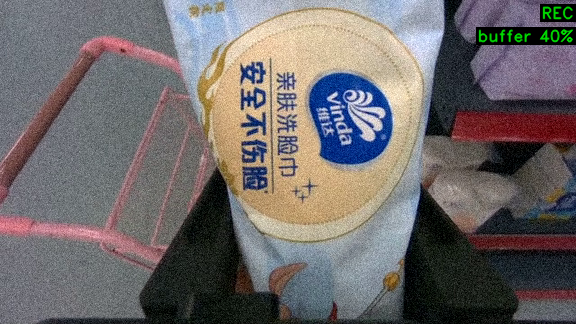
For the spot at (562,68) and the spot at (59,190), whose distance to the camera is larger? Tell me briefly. The spot at (59,190) is the farther one.
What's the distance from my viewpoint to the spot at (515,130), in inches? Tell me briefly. It's about 15.7 inches away.
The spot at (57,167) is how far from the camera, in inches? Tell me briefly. About 56.2 inches.
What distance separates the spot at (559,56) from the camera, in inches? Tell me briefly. I'd say 13.4 inches.
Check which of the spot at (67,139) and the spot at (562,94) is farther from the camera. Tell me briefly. I'd go with the spot at (67,139).
